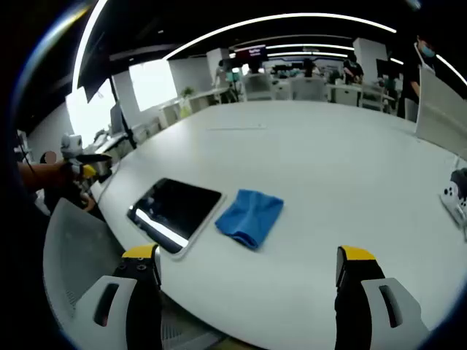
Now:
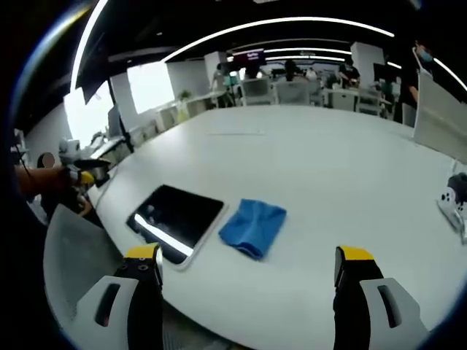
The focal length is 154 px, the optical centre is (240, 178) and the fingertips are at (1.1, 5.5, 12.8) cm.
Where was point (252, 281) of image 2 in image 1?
[247, 272]
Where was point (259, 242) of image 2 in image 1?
[254, 232]
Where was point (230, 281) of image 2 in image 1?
[224, 271]
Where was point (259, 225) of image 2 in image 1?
[255, 215]
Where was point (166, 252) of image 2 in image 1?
[163, 242]
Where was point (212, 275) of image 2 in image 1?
[207, 264]
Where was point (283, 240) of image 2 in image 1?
[280, 230]
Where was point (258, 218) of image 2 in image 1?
[254, 208]
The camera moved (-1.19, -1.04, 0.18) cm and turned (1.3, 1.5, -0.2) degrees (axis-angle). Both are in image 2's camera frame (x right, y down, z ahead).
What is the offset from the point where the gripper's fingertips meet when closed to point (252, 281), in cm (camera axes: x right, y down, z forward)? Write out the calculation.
Match in image 1: (247, 272)
Lens distortion: too large to triangulate
Estimated depth ≈ 17.2 cm
Right of the camera ≈ 1.6 cm
Down from the camera ≈ 13.9 cm
From the fingertips = (right, down, depth) − fingertips = (1.6, 13.9, 17.2) − (1.1, 5.5, 12.8) = (0.5, 8.4, 4.4) cm
Is that point where the fingertips would close? no
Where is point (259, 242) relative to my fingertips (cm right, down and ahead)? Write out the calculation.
Match in image 1: (254, 232)
Lens distortion: small
Corrected for the turn = (254, 232) rotated by (-1.3, -1.5, 0.2) degrees = (250, 236)
Shift in x = 250 − 259 = -9 px, too small to triangulate
Estimated depth ≈ 20.6 cm
Right of the camera ≈ 2.7 cm
Down from the camera ≈ 9.2 cm
From the fingertips = (right, down, depth) − fingertips = (2.7, 9.2, 20.6) − (1.1, 5.5, 12.8) = (1.6, 3.7, 7.8) cm
Is that point where the fingertips would close? no
